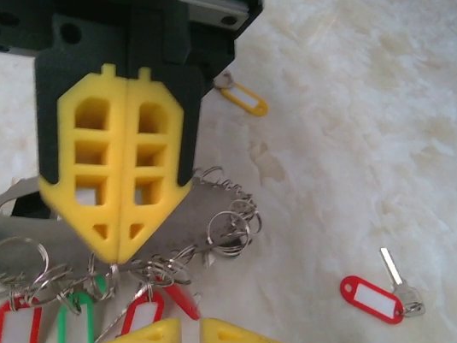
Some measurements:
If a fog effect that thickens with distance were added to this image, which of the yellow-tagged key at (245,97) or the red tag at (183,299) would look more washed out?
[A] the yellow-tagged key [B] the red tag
[A] the yellow-tagged key
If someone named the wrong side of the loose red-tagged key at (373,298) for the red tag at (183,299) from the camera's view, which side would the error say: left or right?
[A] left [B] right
[B] right
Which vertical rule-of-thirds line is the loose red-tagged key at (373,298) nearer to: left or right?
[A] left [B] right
[B] right
